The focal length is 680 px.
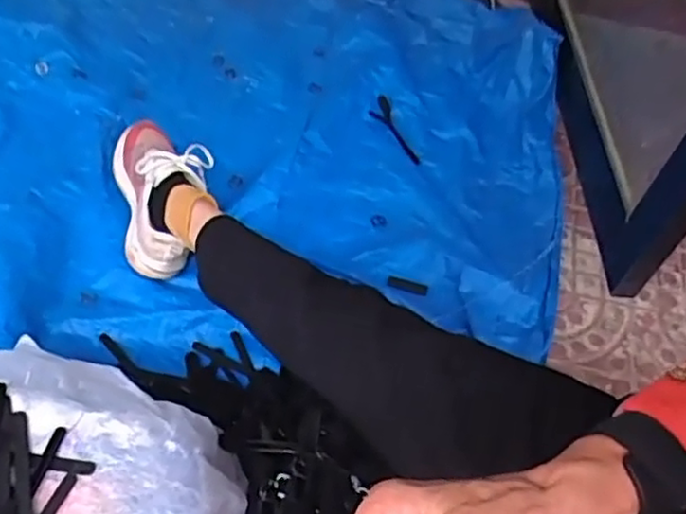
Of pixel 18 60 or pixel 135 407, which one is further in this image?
pixel 18 60

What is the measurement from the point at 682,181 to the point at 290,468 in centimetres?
54.8

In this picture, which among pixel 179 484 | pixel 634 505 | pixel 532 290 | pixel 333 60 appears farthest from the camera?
pixel 333 60

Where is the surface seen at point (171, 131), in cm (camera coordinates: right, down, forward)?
(-27.1, -19.9, 110.1)

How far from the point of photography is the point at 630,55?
1.270 m

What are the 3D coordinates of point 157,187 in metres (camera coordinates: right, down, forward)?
(-0.236, -0.087, 0.882)

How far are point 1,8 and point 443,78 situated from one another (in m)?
0.766

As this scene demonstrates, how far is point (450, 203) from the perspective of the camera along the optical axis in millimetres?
1072

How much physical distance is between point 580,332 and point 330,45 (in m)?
0.672

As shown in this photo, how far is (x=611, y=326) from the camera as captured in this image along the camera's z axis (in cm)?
97.1

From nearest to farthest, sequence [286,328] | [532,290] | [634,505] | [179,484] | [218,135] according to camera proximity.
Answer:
[634,505] < [179,484] < [286,328] < [532,290] < [218,135]

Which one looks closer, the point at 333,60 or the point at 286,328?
the point at 286,328

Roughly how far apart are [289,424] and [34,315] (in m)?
0.391

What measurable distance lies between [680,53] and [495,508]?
1282 millimetres

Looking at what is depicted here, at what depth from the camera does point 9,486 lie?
51.7 cm

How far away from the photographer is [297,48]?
4.065 ft

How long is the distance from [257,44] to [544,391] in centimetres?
88.4

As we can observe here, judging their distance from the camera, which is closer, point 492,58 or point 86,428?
point 86,428

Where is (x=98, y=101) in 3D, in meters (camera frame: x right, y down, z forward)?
(-0.387, -0.245, 1.099)

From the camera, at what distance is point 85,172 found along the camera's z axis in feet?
3.363

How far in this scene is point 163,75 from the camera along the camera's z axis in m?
1.163

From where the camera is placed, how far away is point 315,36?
49.61 inches

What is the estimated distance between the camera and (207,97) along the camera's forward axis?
1.145 m
